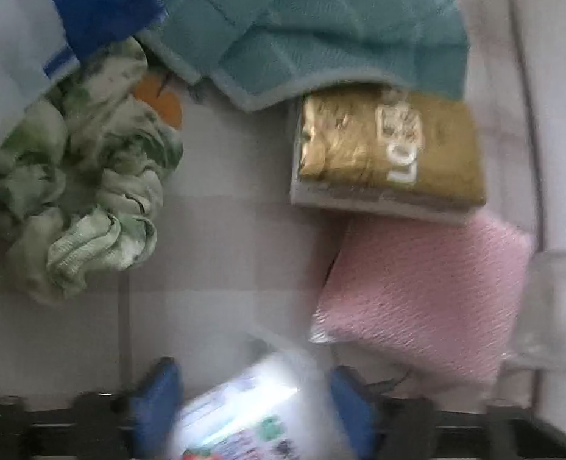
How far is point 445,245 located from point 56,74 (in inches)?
6.26

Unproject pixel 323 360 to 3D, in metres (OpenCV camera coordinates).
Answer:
(0.018, 0.055, 0.188)

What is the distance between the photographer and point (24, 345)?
0.136 m

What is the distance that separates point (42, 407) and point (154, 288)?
0.199 feet

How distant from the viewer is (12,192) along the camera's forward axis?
0.360 ft

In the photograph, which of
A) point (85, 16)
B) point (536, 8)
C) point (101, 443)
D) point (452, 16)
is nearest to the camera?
point (101, 443)

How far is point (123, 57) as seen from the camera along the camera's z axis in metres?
0.136

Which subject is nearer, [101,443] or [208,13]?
[101,443]

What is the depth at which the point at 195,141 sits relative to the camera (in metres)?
0.171

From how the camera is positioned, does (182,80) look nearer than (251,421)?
No

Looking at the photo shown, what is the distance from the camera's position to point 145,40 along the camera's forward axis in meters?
0.152

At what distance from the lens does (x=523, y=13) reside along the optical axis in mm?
287

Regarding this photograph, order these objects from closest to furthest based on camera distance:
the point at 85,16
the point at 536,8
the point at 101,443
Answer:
the point at 101,443 < the point at 85,16 < the point at 536,8

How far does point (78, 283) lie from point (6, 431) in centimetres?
5.8

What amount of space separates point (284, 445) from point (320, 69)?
13.0 centimetres

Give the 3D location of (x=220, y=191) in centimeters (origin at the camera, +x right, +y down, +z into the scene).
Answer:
(-2.4, -1.5, 17.4)

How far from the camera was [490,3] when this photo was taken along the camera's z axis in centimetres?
26.7

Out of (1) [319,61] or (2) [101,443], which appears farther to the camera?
(1) [319,61]

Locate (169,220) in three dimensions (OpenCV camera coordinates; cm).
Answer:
(-4.2, -0.4, 16.4)

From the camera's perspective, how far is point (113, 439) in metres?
0.073

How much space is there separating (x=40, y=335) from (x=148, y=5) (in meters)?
0.116

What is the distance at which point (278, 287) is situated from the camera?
0.596ft

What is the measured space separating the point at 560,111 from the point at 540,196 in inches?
2.49
